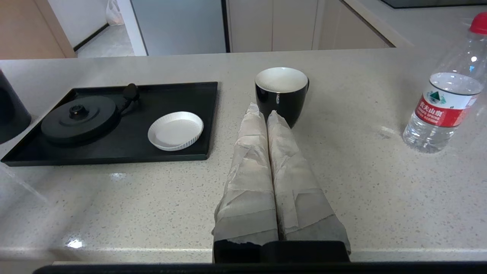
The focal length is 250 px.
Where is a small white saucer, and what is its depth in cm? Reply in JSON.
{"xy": [175, 130], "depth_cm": 44.3}
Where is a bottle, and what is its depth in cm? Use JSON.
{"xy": [454, 88], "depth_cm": 32.8}
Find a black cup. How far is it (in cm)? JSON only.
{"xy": [281, 82], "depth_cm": 44.5}
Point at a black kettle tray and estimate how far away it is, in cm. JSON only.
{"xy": [124, 145], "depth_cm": 42.5}
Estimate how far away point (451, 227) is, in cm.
31.3
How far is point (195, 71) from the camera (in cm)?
61.7
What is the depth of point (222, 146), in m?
0.42
